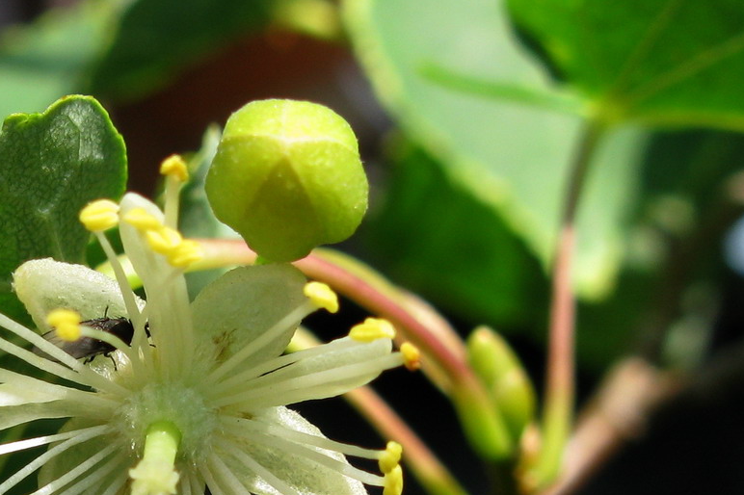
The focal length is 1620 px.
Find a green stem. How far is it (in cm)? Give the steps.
Pixel: (563, 321)
Edges: (546, 484), (587, 121)
Apparent size = √((587 − 546)² + (484 − 121)²) = 365 px
True size ≈ 1.5 cm
Depth = focal length × true size / apparent size = 1620 × 1.5 / 365 = 6.7 cm
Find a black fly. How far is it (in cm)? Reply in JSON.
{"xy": [94, 344], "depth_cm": 5.4}
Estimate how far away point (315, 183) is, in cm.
4.7
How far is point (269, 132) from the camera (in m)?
0.048
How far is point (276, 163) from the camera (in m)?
0.047
